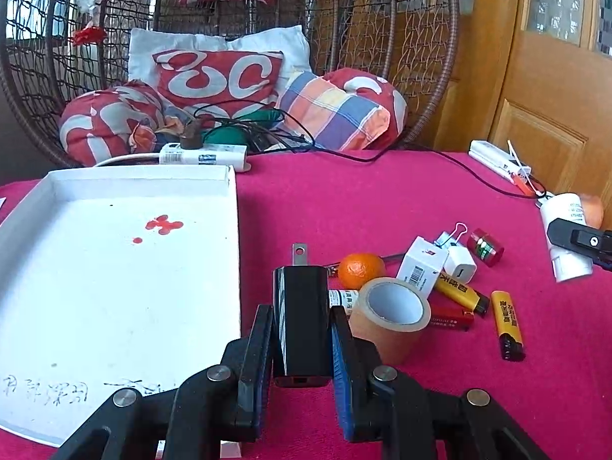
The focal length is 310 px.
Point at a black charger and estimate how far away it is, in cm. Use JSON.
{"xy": [303, 361], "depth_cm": 9.7}
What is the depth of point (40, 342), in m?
0.17
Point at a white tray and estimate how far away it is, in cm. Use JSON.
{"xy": [64, 313], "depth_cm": 19.5}
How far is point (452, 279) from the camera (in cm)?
27.0
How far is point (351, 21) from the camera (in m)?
0.80
